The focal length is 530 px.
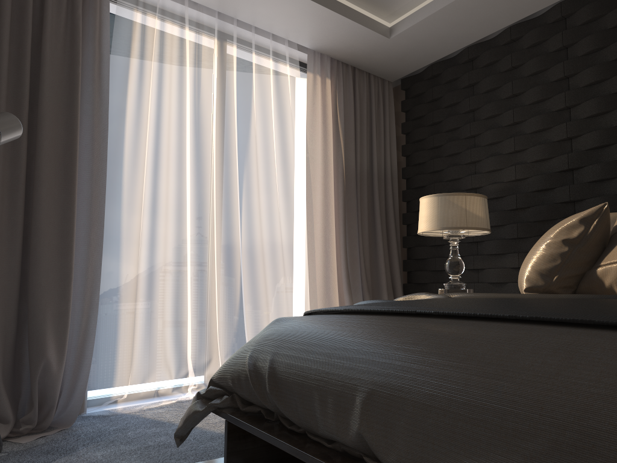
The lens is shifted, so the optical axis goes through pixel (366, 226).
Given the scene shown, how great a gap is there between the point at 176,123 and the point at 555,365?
9.64ft

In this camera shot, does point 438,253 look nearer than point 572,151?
No

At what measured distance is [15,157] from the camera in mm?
2588

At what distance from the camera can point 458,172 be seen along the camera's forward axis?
4056mm

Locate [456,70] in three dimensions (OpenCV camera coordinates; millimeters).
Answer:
(702, -1214, 4144)

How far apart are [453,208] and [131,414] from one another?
2.13 m

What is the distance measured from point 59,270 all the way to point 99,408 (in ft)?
2.54

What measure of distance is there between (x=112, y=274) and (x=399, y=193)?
2.53m

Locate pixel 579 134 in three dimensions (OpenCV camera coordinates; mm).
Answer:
(1309, -561, 3255)

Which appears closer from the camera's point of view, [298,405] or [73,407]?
[298,405]

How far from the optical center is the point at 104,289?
115 inches

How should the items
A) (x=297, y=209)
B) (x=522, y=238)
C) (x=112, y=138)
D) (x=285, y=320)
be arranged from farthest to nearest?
(x=297, y=209) > (x=522, y=238) > (x=112, y=138) > (x=285, y=320)

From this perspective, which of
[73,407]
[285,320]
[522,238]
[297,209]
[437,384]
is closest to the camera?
[437,384]

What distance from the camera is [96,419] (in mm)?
2728

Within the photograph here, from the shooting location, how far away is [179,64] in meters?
3.34

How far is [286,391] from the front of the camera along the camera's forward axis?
1.52 metres

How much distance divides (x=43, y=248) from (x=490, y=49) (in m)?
3.12

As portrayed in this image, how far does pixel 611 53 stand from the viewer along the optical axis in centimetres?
312

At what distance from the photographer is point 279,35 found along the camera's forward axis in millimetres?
3884

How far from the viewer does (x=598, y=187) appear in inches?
124

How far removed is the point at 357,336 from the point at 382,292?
2.84 metres

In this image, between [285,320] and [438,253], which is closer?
[285,320]

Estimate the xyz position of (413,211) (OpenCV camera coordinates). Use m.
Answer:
(0.39, -0.13, 4.45)
